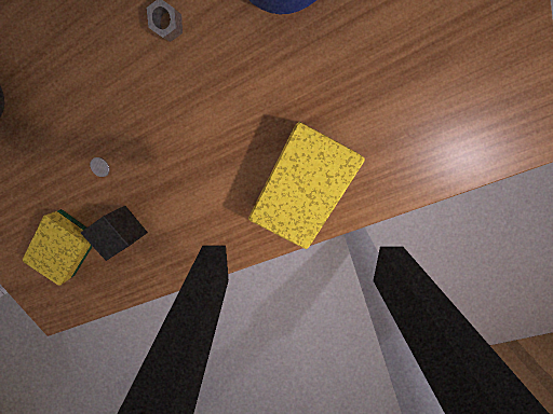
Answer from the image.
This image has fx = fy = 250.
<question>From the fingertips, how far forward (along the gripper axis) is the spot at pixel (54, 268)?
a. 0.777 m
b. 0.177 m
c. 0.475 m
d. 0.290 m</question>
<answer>b</answer>
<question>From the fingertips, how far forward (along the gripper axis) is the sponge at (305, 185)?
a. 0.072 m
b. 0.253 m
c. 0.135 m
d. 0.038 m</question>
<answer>c</answer>
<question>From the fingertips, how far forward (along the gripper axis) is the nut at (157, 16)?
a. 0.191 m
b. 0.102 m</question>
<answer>a</answer>
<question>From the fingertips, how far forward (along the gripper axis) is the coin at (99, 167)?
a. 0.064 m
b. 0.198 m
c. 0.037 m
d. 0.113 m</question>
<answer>b</answer>
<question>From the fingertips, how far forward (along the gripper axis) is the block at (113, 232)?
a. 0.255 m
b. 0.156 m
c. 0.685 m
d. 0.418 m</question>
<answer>b</answer>
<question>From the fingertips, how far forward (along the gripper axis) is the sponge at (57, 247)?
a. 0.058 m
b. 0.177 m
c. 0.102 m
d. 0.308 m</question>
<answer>b</answer>
